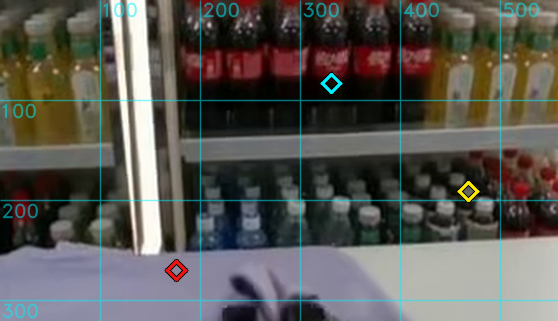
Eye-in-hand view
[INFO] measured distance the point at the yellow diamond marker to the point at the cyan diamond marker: 0.364 m
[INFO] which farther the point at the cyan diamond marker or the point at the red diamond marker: the point at the cyan diamond marker
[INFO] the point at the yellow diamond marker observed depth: 1.066 m
